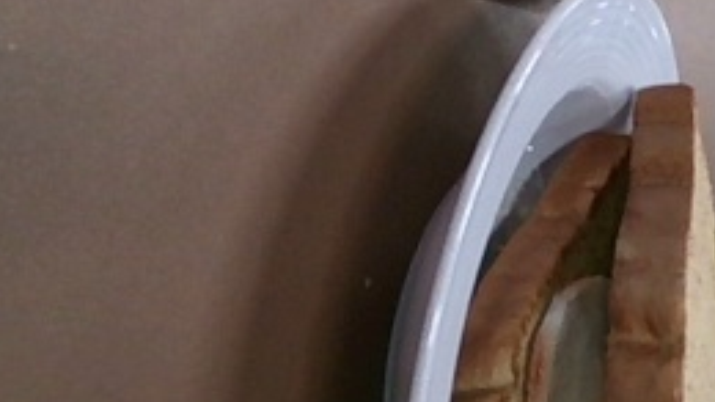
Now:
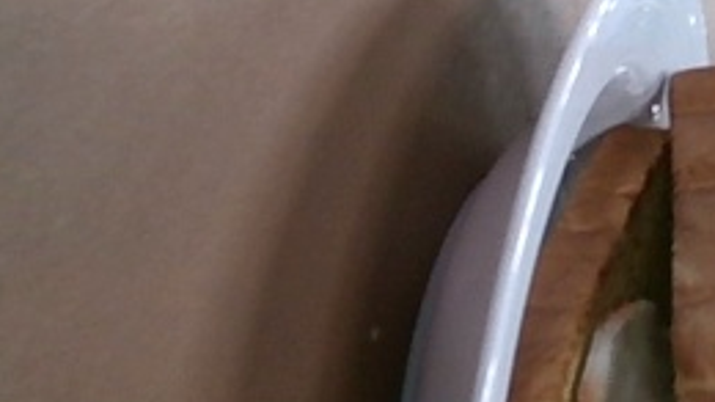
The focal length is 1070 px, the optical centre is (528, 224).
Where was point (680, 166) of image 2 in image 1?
[636, 165]
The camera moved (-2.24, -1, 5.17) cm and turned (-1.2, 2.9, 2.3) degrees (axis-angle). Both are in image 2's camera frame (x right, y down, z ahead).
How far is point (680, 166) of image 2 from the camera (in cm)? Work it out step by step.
Same point in image 1: (636, 165)
Lens distortion: small
Without the rotation = (636, 165) rotated by (1.2, -2.9, -2.3) degrees = (579, 140)
Disparity in x = 579 - 680 = -101 px
Pixels from centre = 579 - 528 = 51 px
Depth = (focal length * move right - pixels from centre * move ahead) / disparity = (1070 * (-2.24) - 51 * 5.17) / (-101) = (-2396.8 - 263.67) / (-101) = -2660.47 / (-101) = 26.3 cm
